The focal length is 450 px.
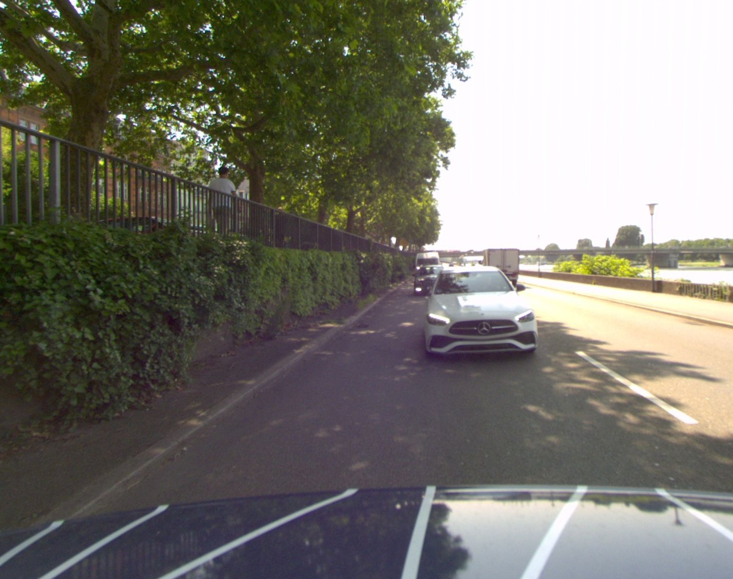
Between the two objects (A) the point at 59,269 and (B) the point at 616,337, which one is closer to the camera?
(A) the point at 59,269

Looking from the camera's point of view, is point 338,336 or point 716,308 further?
point 716,308

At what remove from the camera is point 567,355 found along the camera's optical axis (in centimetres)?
741

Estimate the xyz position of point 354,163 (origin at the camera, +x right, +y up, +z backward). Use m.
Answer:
(-0.46, 6.24, -22.12)

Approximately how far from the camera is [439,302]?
8.28 m

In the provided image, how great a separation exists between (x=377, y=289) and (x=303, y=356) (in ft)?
43.5

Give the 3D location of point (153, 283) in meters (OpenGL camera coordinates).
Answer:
(-2.25, 0.08, -5.25)

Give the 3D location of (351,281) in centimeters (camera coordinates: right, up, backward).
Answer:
(-47, 35, -1768)

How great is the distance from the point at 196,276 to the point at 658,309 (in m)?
13.4

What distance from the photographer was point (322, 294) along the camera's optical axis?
14012 millimetres

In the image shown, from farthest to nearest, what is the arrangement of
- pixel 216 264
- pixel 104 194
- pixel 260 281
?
pixel 260 281, pixel 216 264, pixel 104 194

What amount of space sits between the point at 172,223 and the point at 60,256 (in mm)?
2620

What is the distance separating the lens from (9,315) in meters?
3.84

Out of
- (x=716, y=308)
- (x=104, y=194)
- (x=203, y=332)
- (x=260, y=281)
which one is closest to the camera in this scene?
(x=104, y=194)

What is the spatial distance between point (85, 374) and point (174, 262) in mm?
1744

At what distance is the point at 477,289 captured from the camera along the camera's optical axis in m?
9.52

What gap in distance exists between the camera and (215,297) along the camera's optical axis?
20.8 ft

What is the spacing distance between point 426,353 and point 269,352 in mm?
2947

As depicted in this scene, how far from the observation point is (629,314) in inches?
508

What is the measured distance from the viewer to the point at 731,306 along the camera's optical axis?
42.4ft

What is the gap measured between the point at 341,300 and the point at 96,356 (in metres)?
12.3

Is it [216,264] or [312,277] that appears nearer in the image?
[216,264]

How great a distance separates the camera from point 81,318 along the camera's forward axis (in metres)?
4.15
